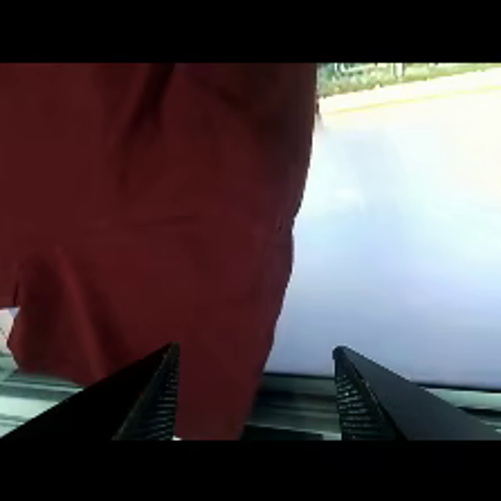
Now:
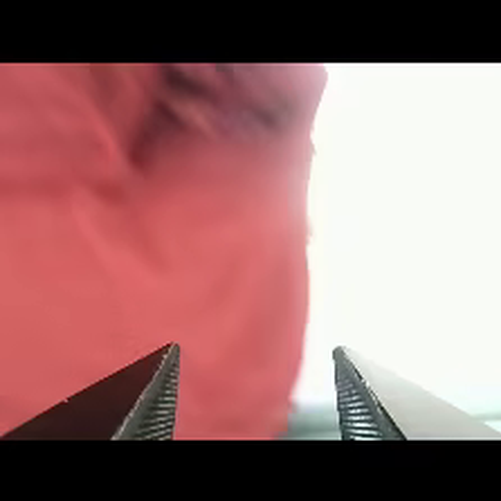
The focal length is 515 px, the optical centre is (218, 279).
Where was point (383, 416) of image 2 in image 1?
on the gripper
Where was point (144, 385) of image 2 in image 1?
on the gripper
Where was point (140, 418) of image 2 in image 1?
on the gripper
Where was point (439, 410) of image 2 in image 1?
on the gripper
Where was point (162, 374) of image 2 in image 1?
on the gripper
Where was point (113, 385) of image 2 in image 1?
on the gripper
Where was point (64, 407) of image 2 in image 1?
on the gripper
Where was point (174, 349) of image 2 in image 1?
on the gripper
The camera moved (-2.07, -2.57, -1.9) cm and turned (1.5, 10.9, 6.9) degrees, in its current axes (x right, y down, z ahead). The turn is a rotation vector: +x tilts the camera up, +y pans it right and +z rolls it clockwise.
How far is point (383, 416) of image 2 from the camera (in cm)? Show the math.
Match in image 1: it moves with the camera, so can't triangulate
Estimated depth: about 12.5 cm
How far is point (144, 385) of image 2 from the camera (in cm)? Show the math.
Match in image 1: it moves with the camera, so can't triangulate
Estimated depth: about 13.1 cm
